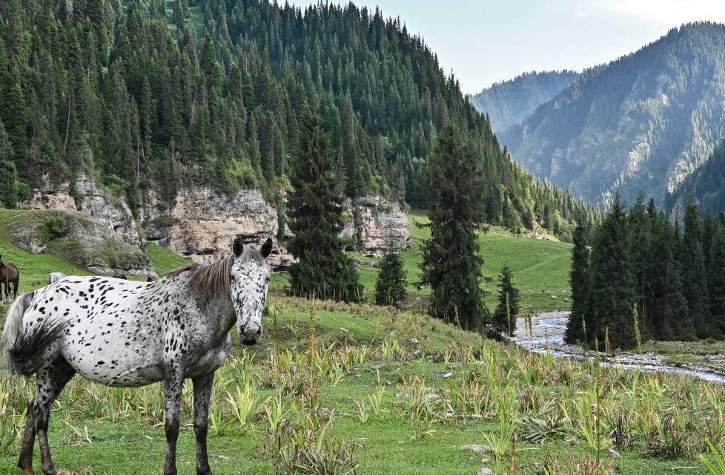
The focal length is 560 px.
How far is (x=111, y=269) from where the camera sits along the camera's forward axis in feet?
131

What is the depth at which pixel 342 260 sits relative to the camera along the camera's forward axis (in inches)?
1599

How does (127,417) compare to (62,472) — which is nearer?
(62,472)

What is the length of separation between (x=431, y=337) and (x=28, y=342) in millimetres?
20397

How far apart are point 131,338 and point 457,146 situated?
38796 millimetres

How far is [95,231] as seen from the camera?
43243 millimetres

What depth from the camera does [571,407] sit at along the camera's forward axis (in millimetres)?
10258

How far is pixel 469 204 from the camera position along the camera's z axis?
4214 centimetres

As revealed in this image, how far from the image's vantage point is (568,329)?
61.2m

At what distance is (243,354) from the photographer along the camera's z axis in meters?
17.9

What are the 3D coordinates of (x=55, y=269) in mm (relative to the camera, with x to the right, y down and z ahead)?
(-21157, 2184, 38944)

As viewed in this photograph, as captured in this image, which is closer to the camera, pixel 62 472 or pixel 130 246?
pixel 62 472

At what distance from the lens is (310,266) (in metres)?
39.6

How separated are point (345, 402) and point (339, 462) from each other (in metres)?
5.51

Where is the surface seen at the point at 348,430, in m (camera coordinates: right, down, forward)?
(-0.23, 3.36, 9.68)

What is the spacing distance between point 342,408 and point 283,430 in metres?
4.04

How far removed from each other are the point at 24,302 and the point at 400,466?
5.23 m

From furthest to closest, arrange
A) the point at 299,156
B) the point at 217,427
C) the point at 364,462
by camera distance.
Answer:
the point at 299,156 → the point at 217,427 → the point at 364,462

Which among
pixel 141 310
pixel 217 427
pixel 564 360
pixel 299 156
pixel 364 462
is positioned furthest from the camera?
pixel 299 156

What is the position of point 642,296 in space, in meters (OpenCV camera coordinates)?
(31.71, 6.68, 62.39)

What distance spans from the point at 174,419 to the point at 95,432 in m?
4.00

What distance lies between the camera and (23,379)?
11.1 metres

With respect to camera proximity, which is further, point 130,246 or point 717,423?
point 130,246
